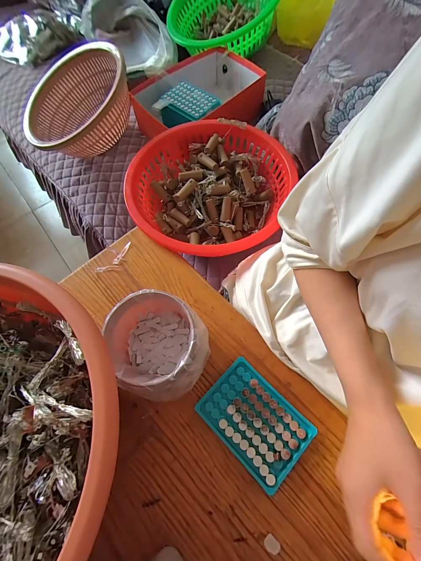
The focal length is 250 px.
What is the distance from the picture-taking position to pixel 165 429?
33.4cm

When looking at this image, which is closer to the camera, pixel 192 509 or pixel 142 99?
pixel 192 509

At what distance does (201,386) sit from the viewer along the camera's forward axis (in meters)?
0.352

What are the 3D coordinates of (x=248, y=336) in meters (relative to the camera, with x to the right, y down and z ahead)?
(0.058, 0.085, 0.377)

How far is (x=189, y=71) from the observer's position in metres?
0.658

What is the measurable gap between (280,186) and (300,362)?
1.146 feet

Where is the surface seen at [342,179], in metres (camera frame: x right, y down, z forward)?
(0.108, -0.083, 0.203)

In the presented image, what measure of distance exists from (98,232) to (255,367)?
49.0 cm

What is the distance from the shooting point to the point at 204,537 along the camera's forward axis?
0.937ft

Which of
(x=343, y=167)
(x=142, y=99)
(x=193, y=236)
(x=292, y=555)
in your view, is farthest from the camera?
(x=142, y=99)

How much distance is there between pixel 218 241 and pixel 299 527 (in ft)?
1.473

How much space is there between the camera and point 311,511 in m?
0.292

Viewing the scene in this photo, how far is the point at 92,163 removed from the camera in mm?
643

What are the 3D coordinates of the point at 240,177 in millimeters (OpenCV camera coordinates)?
(67, -225, 539)

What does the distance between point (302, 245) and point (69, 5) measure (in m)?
1.122

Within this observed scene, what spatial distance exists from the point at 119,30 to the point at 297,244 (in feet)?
3.438

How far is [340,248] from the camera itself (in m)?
0.215

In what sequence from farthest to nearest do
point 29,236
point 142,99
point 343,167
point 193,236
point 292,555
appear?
point 29,236
point 142,99
point 193,236
point 292,555
point 343,167

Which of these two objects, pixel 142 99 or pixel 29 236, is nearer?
pixel 142 99

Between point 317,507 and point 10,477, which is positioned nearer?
point 10,477

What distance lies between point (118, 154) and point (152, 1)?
74.1 cm

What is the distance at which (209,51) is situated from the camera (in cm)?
66.5

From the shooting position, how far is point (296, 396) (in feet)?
1.116
